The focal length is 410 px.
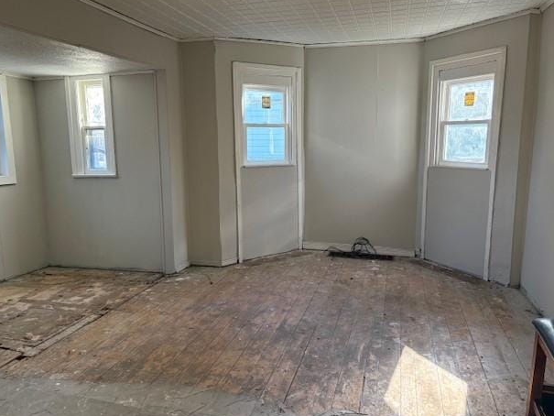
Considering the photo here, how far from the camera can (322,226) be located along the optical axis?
16.9 feet

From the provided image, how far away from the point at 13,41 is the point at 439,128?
388 centimetres

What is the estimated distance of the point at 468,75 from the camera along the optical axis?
4006 mm

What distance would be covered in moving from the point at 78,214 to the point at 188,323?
7.35 feet

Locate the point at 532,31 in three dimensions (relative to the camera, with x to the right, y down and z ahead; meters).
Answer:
(2.19, -1.51, 3.51)

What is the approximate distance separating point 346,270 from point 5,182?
3.63 meters

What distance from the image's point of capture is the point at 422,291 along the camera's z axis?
3738mm

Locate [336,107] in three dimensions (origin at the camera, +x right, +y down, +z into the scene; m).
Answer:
(0.71, -1.19, 4.86)

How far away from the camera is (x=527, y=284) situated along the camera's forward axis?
357 cm

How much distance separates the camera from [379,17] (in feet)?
12.0

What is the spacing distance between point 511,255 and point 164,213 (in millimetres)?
3417

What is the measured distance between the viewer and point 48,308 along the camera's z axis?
3.45 metres

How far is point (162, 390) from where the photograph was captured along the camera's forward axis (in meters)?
2.27

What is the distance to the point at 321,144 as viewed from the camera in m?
4.97

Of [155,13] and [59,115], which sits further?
[59,115]

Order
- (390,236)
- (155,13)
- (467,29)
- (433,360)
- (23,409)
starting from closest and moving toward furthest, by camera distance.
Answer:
(23,409), (433,360), (155,13), (467,29), (390,236)

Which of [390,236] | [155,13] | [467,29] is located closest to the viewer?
[155,13]

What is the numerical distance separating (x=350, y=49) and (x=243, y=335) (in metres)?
3.43

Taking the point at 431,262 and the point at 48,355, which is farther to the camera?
the point at 431,262

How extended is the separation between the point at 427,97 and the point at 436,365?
300 cm

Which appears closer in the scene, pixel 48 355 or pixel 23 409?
pixel 23 409

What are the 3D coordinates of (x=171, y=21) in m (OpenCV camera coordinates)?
(-0.93, -1.65, 3.62)

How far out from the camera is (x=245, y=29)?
3988mm
